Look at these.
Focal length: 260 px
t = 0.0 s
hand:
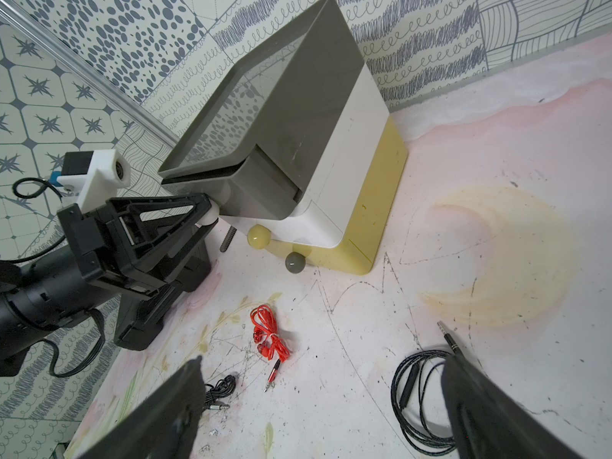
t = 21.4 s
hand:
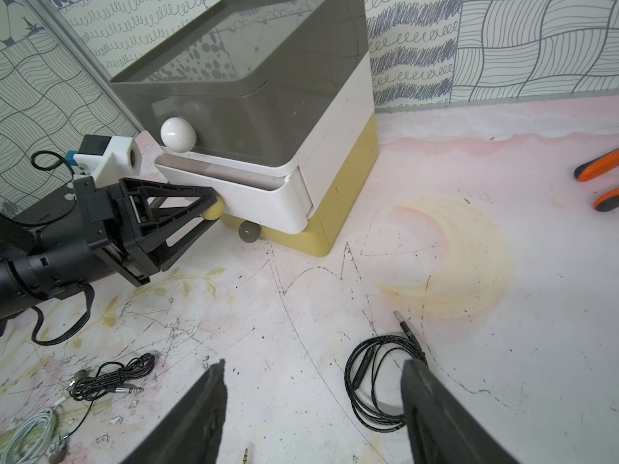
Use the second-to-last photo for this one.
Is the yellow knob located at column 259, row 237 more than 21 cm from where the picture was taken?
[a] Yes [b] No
a
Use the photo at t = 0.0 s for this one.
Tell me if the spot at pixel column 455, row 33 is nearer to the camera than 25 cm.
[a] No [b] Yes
a
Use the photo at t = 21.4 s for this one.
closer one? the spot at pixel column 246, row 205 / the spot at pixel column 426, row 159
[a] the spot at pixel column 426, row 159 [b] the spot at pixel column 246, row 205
b
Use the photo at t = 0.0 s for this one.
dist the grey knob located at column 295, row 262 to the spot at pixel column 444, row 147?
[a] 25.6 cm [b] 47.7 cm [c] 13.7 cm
a
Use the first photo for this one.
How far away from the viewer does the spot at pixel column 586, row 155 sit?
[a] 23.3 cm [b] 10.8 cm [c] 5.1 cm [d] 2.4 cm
a
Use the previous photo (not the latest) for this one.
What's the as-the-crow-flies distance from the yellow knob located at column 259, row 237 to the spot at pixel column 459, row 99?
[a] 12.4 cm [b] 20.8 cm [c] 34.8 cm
c
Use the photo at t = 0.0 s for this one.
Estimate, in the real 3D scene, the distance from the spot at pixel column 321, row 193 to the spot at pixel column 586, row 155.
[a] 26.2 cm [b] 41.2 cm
a
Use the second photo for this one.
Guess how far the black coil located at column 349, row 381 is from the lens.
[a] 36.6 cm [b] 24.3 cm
b
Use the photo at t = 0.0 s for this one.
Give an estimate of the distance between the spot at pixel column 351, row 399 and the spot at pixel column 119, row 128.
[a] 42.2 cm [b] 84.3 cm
b
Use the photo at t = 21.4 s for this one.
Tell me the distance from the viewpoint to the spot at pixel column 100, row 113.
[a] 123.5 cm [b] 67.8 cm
b
